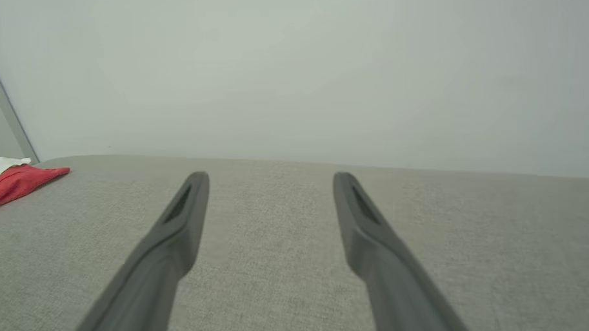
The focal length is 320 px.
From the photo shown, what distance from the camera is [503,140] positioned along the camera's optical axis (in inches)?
22.27

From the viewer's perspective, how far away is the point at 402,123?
0.598 m

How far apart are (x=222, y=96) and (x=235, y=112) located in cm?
4.3

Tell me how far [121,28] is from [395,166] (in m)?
0.659

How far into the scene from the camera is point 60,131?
873mm

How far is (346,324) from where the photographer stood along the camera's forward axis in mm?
224

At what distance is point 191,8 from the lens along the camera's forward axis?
603 mm

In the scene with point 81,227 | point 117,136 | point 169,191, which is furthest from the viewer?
point 117,136

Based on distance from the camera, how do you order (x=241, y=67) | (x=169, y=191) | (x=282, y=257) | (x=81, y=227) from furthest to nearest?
(x=241, y=67), (x=169, y=191), (x=81, y=227), (x=282, y=257)

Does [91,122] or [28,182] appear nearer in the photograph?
[28,182]

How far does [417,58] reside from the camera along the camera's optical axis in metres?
0.541

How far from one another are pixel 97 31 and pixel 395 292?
0.847 m

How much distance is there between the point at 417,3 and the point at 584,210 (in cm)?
36.3

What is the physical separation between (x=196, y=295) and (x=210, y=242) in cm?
6.5

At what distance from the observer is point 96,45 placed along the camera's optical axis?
70.0 centimetres

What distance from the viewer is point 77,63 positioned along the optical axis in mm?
741

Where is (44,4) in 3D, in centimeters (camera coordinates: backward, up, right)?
(-68.7, 38.7, -59.9)

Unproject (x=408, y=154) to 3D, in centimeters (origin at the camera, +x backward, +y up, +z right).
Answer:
(-62.3, 2.1, 21.7)

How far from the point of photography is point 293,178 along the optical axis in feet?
1.416

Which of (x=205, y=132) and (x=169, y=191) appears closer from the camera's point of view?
(x=169, y=191)

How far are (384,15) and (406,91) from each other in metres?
0.134

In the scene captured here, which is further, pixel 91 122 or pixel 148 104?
pixel 91 122

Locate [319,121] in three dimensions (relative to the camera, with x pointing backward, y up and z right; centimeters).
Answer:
(-63.8, 8.9, 4.9)
